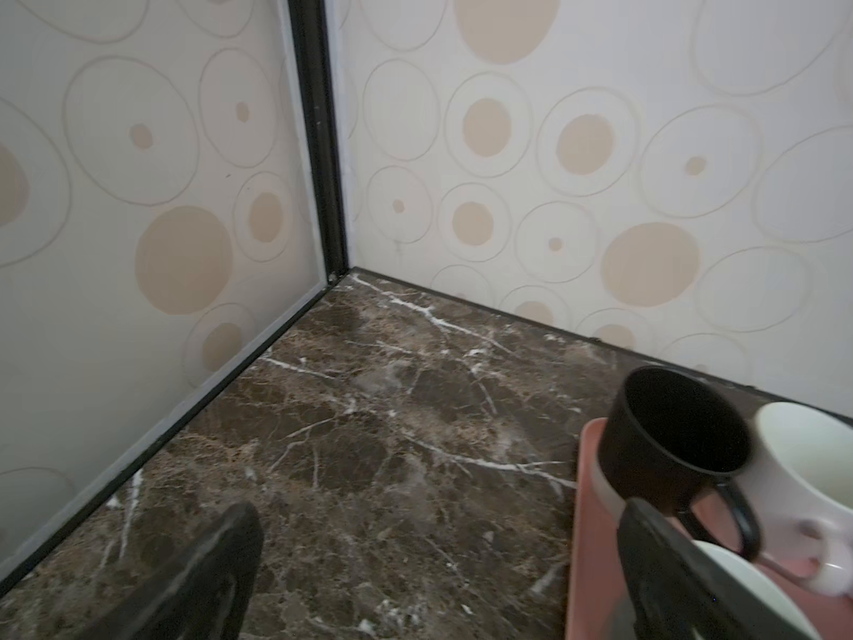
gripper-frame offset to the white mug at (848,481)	right: 29.0 cm / down: 12.1 cm / forward: 11.4 cm
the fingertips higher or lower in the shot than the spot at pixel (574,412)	lower
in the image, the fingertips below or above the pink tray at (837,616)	above
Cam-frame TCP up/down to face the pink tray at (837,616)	down
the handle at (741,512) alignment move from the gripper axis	right: 18.8 cm / down: 11.1 cm
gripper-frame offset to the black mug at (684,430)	right: 19.8 cm / down: 11.5 cm / forward: 15.6 cm
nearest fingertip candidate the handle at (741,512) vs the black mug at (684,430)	the handle
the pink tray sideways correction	right: 29.1 cm
